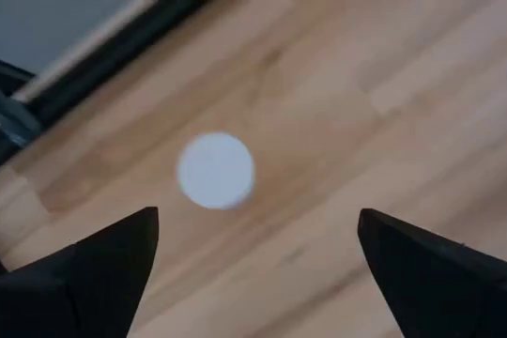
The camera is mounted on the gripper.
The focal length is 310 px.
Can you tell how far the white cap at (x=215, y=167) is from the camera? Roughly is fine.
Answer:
18cm from the camera.
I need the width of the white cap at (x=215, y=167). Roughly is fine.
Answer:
Looks like 4cm.
